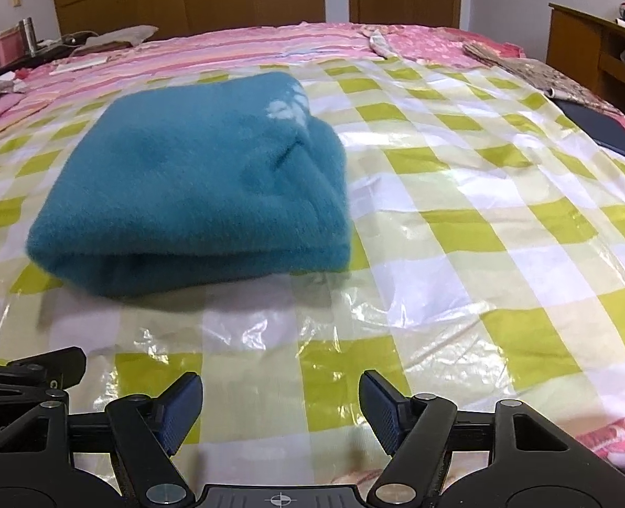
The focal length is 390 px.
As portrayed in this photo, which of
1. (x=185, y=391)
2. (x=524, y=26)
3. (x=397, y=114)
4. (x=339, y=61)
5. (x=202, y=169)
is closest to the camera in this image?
(x=185, y=391)

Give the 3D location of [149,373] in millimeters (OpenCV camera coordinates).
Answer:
(-92, 67, 201)

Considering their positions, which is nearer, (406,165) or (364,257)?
(364,257)

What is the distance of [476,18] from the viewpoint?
2.527m

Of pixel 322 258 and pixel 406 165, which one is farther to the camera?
pixel 406 165

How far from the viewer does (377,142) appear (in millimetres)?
400

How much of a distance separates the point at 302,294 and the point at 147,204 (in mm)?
112

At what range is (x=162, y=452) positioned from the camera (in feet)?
0.209

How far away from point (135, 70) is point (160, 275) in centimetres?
82.9

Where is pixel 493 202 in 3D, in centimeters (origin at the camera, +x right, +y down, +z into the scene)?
(16.2, -4.8, 32.2)

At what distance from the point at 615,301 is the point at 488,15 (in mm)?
3053

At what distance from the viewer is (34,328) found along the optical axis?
22.0 cm

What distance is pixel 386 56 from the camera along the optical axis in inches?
29.27

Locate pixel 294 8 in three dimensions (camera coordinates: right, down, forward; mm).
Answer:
(-77, -1513, 2070)

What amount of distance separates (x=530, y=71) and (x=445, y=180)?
0.792m

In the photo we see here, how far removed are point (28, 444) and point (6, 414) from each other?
1.73 inches

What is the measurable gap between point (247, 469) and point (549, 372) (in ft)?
0.573

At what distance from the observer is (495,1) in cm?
221.6

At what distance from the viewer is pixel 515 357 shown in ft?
0.658

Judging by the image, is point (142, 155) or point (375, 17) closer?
point (142, 155)

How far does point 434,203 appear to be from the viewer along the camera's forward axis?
12.54 inches

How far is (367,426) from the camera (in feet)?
0.580

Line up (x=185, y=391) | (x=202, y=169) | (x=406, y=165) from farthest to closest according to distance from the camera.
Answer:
(x=406, y=165) → (x=202, y=169) → (x=185, y=391)
